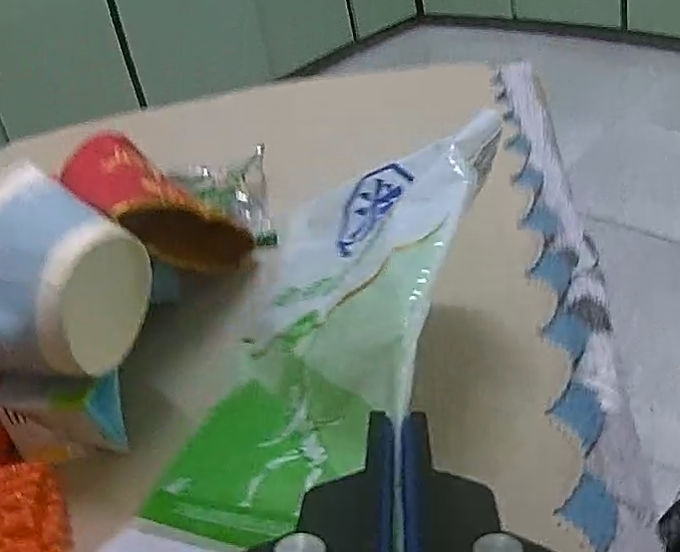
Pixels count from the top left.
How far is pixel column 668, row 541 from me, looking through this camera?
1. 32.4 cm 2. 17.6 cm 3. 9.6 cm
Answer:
1. 32.4 cm
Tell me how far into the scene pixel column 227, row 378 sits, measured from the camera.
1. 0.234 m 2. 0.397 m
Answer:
1. 0.234 m
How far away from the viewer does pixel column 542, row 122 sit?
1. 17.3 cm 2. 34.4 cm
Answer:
2. 34.4 cm
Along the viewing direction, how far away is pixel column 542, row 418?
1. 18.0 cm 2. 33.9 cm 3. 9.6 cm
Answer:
1. 18.0 cm
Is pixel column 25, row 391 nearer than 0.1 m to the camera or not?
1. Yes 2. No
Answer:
2. No
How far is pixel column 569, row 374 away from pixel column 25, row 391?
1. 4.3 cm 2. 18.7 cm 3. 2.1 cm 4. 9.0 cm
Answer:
2. 18.7 cm
